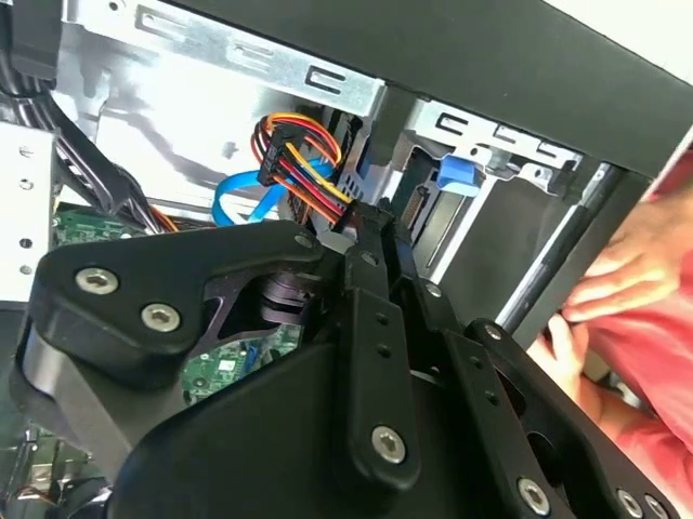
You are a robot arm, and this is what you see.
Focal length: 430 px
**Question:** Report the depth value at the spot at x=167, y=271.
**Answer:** About 3.1 in from the camera.

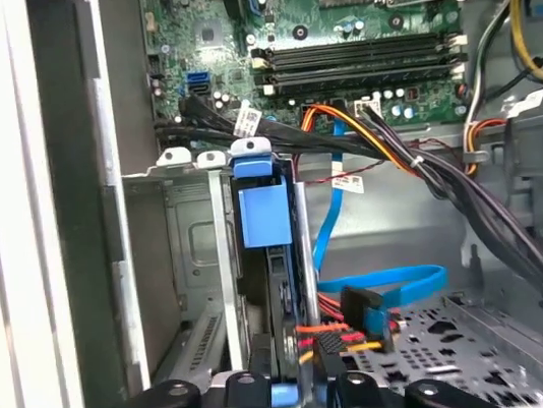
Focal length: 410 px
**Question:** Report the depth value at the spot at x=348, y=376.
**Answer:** About 4.7 in from the camera.

